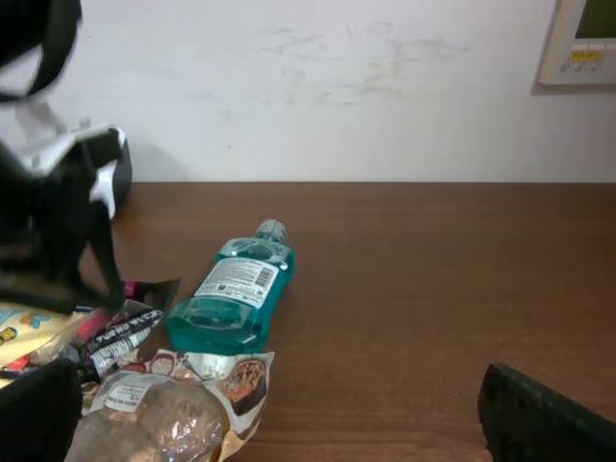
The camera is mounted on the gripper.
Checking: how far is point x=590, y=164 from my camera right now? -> 64.1 centimeters
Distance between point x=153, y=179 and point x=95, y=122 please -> 11.3 centimeters
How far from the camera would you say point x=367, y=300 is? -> 39.3 centimeters
